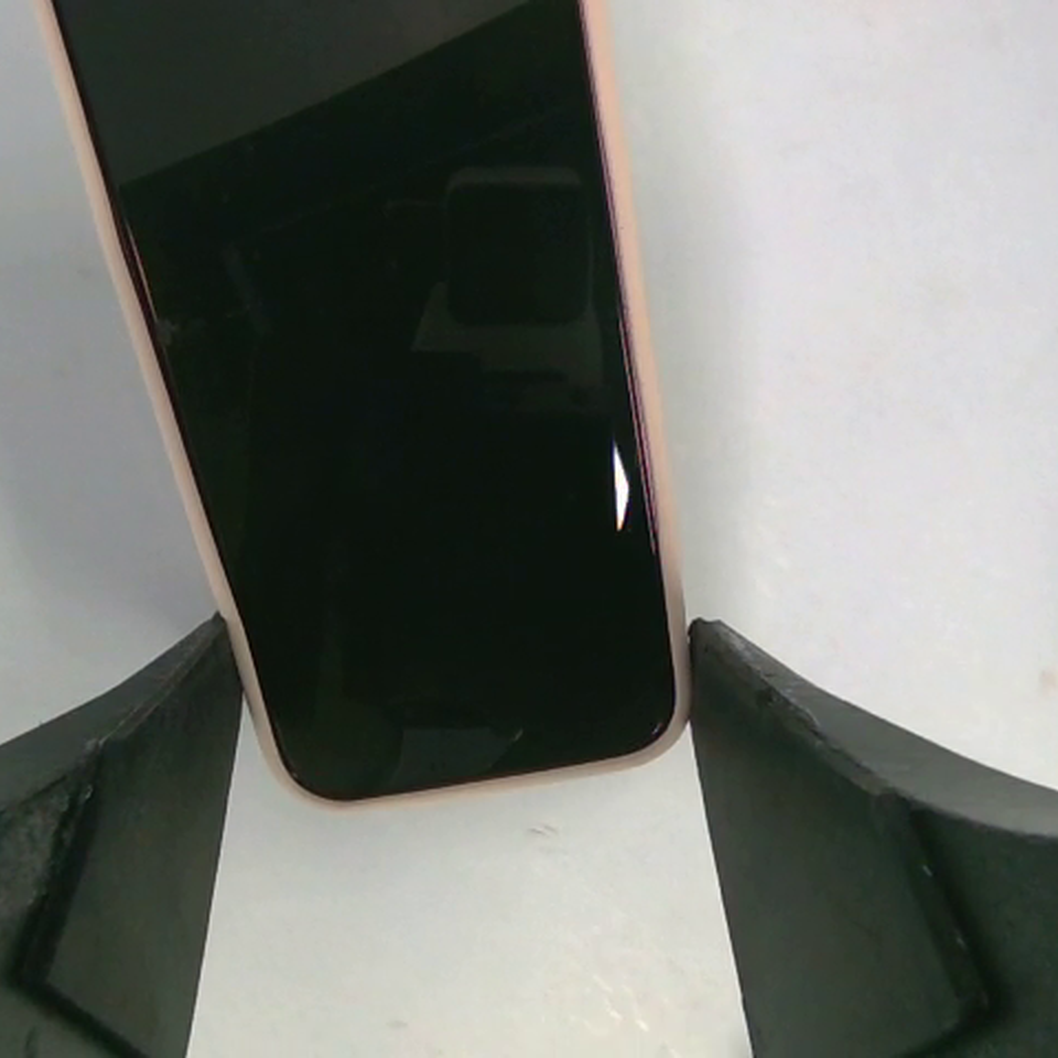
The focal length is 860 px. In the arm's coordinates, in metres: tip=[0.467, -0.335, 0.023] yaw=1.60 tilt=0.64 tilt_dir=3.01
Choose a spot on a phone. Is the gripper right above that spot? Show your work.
Phone: at (364, 199)
Spot straight below the gripper: (470, 638)
Error right in the image ≈ -0.015 m
Error up in the image ≈ 0.069 m
Image right, in the arm's axes = (cos(yaw), sin(yaw)) = (cos(1.60), sin(1.60)) = (-0.029, 1.000)
Image up, in the arm's axes = (-sin(yaw), cos(yaw)) = (-1.000, -0.029)
Move = error right × image right + error up × image up = -0.015 × (-0.029, 1.000) + 0.069 × (-1.000, -0.029) = (-0.069, -0.017) m
Goal = tip + move = (0.467, -0.335) + (-0.069, -0.017) = (0.398, -0.352) m
Length of the move = √((-0.069)² + (-0.017)²) = 0.071 m
Lined up (within 0.02 m)? 0.071 ≥ 0.02, so no
